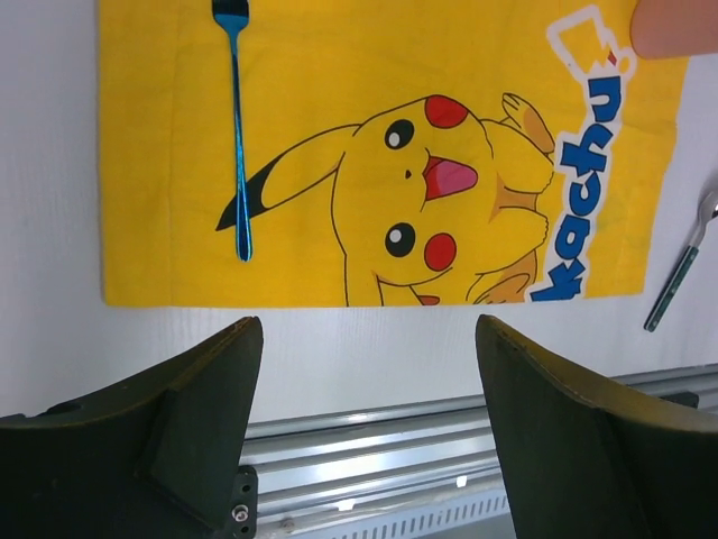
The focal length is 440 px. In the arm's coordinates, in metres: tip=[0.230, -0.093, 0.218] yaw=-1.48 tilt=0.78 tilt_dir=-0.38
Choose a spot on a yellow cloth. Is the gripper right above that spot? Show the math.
Yellow cloth: at (475, 151)
Spot straight below the gripper: (260, 249)
Offset right in the picture ≈ 0.189 m
Offset up in the picture ≈ 0.076 m
Picture right, in the arm's axes = (cos(yaw), sin(yaw)) = (cos(-1.48), sin(-1.48)) = (0.091, -0.996)
Picture up, in the arm's axes = (-sin(yaw), cos(yaw)) = (0.996, 0.091)
Move = offset right × picture right + offset up × picture up = 0.189 × (0.091, -0.996) + 0.076 × (0.996, 0.091) = (0.093, -0.181) m
Goal = tip + move = (0.230, -0.093) + (0.093, -0.181) = (0.323, -0.274) m
Distance to move = √(0.093² + (-0.181)²) = 0.203 m
Lined up (within 0.02 m)? 0.203 ≥ 0.02, so no
